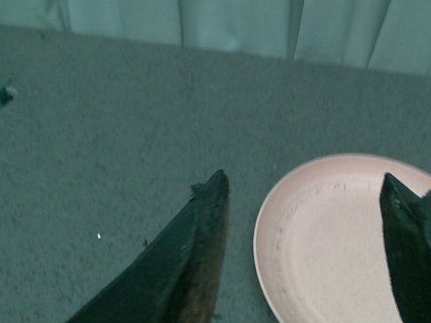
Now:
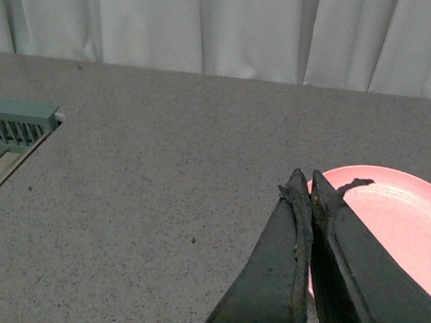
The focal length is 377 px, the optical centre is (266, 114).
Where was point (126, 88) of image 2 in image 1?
[92, 61]
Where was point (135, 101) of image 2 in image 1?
[101, 75]
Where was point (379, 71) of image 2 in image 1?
[381, 44]
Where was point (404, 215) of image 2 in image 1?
hidden
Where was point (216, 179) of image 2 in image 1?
[182, 168]
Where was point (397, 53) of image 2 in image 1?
[402, 24]
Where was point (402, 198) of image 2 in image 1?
hidden
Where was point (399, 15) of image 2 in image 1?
out of view
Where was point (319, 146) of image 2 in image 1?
[307, 130]
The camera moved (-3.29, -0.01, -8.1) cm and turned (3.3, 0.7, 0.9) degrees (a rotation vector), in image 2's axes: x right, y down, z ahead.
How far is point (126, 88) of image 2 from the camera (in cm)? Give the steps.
Same point in image 1: (92, 61)
Lens distortion: small
With the camera's turn undone = (92, 61) rotated by (-3.3, -0.7, -0.9) degrees = (87, 86)
Disparity in x = 87 − 126 = -39 px
Pixels from centre = 87 − 266 = -179 px
Depth = (focal length × move right − pixels from centre × move ahead) ÷ disparity = (377 × (-3.29) − (-179) × (-8.1)) ÷ (-39) = (-1240.33 − 1449.9) ÷ (-39) = -2690.23 ÷ (-39) = 69.0 cm
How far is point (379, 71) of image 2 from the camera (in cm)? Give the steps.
Same point in image 1: (381, 44)
Lens distortion: small
With the camera's turn undone = (381, 44) rotated by (-3.3, -0.7, -0.9) degrees = (374, 65)
Disparity in y = 65 − 71 = -6 px, too small to triangulate
Depth by eye ≈ 68.7 cm
